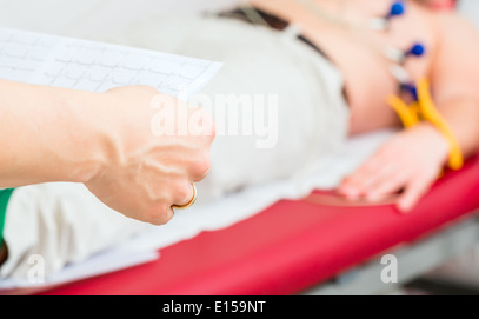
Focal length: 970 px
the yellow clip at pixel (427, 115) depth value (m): 1.24
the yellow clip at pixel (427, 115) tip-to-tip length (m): 0.13
